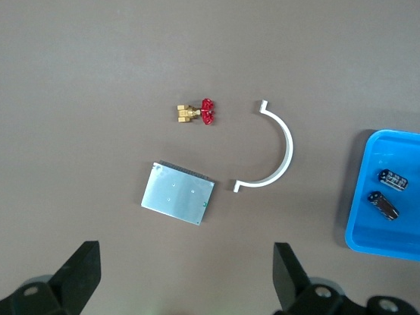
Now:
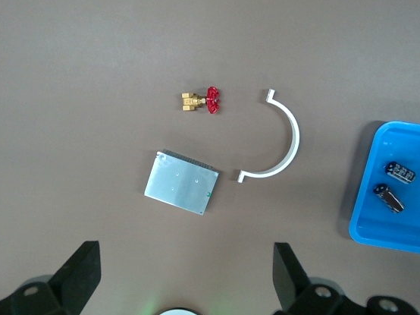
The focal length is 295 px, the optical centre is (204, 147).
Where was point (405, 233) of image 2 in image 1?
[401, 240]
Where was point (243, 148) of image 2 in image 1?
[238, 158]
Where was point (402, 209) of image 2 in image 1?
[396, 217]
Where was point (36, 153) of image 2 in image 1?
[35, 166]
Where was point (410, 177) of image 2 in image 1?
[403, 185]
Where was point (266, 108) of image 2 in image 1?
[260, 118]
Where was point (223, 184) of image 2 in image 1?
[219, 194]
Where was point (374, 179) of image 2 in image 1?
[367, 187]
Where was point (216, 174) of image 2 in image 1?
[212, 184]
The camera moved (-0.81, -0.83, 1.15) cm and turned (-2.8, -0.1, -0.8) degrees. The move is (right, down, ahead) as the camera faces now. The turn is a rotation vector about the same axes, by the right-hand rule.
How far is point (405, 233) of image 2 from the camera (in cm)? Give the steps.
Same point in image 1: (401, 240)
Lens distortion: small
With the camera's turn undone = (401, 240) rotated by (2.8, 0.1, 0.8) degrees = (398, 227)
Disparity in x = 398 - 405 = -7 px, too small to triangulate
Depth: about 63.2 cm
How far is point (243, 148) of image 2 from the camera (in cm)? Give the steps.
Same point in image 1: (238, 158)
Lens distortion: small
With the camera's turn undone = (238, 158) rotated by (2.8, 0.1, 0.8) degrees = (238, 144)
Disparity in x = 238 - 243 = -5 px, too small to triangulate
Depth: about 61.7 cm
